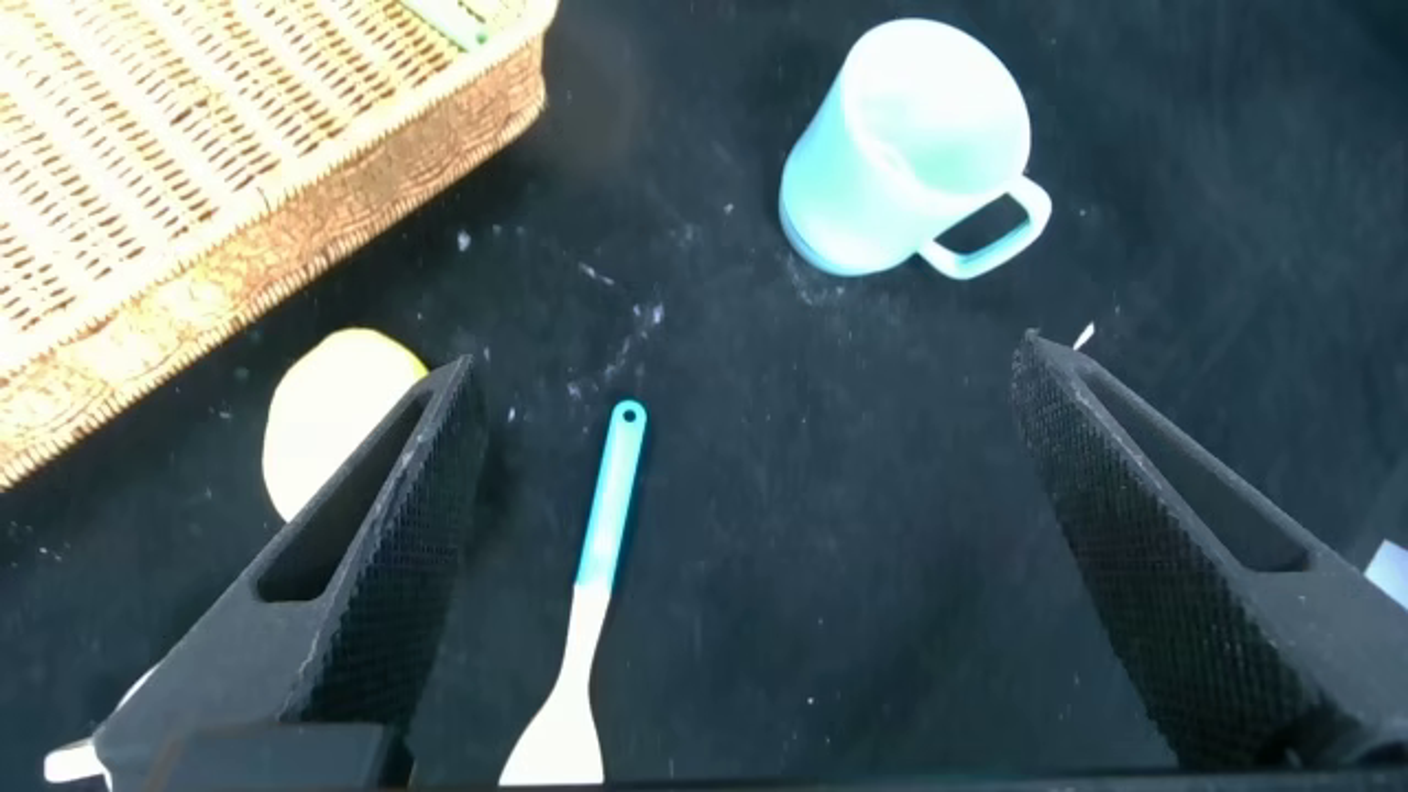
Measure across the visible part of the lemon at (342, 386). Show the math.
Actual size ≈ 6.0 cm
Endpoints: (264, 472), (387, 338)
Apparent size = sqrt((387 - 264)^2 + (472 - 338)^2) = 182 px
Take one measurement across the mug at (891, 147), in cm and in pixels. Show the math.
Actual size ≈ 9.2 cm
Endpoints: (797, 144), (1028, 152)
Apparent size = sqrt((1028 - 797)^2 + (152 - 144)^2) = 231 px
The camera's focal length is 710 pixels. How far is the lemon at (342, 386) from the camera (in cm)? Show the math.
Distance from the camera = focal length * actual size / apparent size = 710 * 6.0 / 182 = 23.4 cm
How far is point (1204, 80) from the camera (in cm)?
44.5
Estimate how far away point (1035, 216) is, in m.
0.284
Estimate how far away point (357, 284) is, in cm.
29.7
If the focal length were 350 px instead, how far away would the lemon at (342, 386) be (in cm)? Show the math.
Distance from the camera = focal length * actual size / apparent size = 350 * 6.0 / 182 = 11.5 cm
